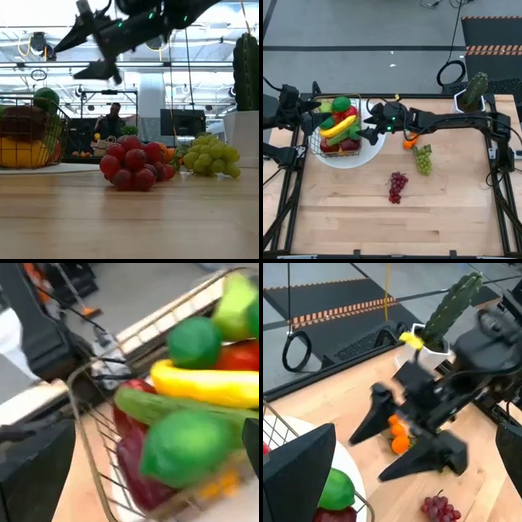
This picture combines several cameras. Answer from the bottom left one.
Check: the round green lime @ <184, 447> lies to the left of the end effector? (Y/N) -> N
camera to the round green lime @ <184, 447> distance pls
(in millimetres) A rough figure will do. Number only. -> 166
